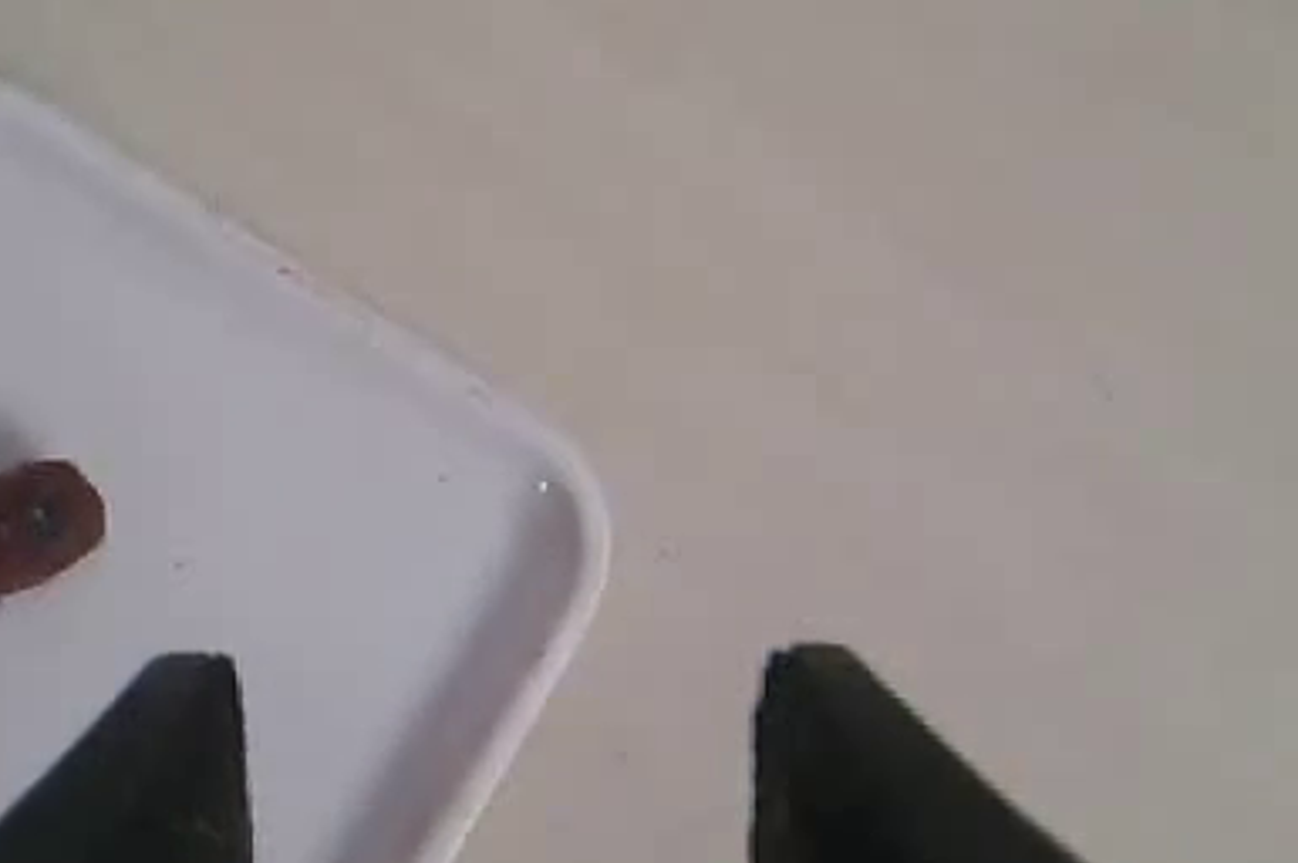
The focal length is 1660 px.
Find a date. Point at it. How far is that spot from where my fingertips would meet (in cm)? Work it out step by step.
Where the fingertips would meet: at (507, 775), depth ≈ 12.0 cm
Date: at (32, 524), depth ≈ 32.3 cm
Ahead = object depth - fingertip depth = 32.3 - 12.0 = 20.3 cm
Right of the fingertips ≈ -9.0 cm
Down from the fingertips ≈ 0.8 cm
Total distance = √(ahead² + right² + down²) = √(20.3² + (-9.0)² + 0.8²) = 22.2 cm
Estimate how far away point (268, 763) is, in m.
0.334
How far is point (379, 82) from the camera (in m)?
0.390
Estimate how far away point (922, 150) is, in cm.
40.5
